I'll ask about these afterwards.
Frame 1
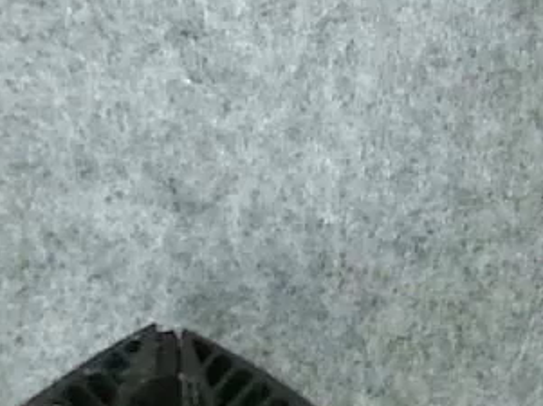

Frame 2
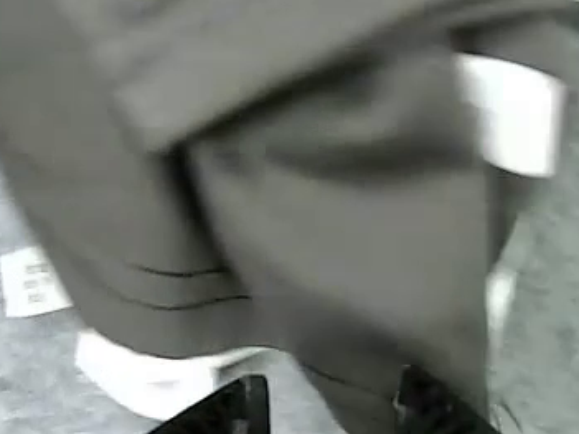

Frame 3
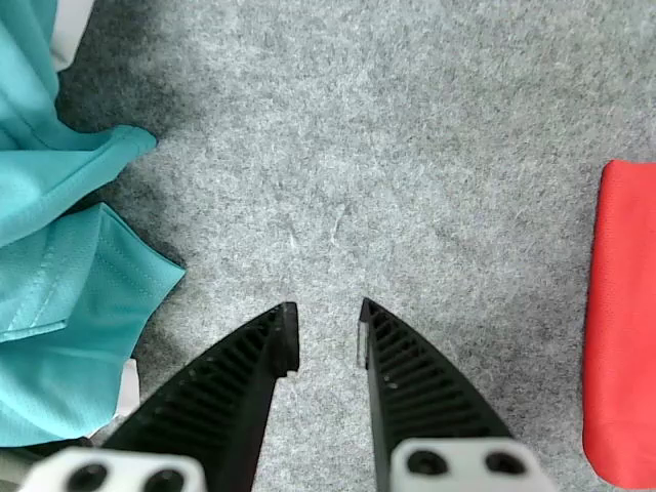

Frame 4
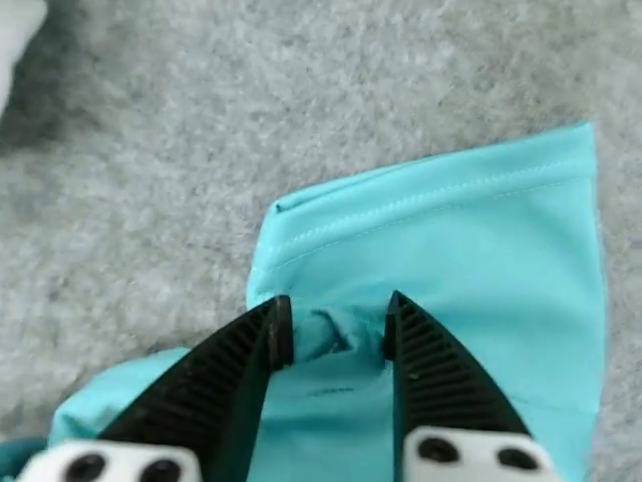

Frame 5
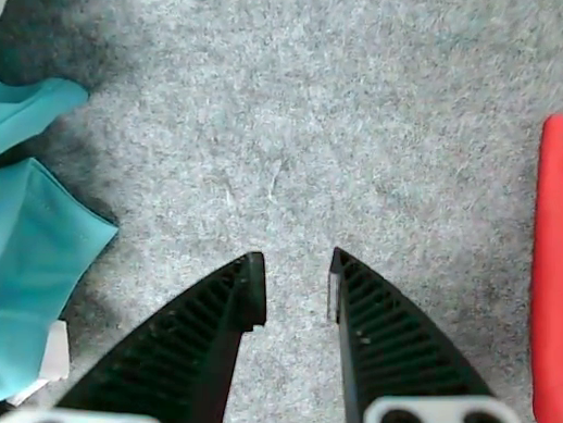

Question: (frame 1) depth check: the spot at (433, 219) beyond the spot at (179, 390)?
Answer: Yes.

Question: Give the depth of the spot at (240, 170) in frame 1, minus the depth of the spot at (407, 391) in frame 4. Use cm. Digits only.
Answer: 4.7

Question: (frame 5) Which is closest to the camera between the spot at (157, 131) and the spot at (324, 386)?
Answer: spot at (157, 131)

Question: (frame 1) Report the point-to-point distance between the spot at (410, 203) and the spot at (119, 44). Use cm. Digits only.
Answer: 5.7

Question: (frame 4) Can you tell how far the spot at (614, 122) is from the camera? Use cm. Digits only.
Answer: 14.6

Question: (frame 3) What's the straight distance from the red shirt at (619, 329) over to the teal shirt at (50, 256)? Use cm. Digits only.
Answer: 23.6

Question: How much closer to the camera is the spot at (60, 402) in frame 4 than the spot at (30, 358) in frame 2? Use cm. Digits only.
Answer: 3.5

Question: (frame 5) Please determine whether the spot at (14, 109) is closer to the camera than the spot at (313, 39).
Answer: Yes.

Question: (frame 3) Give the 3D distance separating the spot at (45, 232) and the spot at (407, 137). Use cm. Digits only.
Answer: 14.3

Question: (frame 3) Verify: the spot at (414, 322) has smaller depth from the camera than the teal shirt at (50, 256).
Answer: No.

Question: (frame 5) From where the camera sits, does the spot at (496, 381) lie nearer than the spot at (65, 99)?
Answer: No.

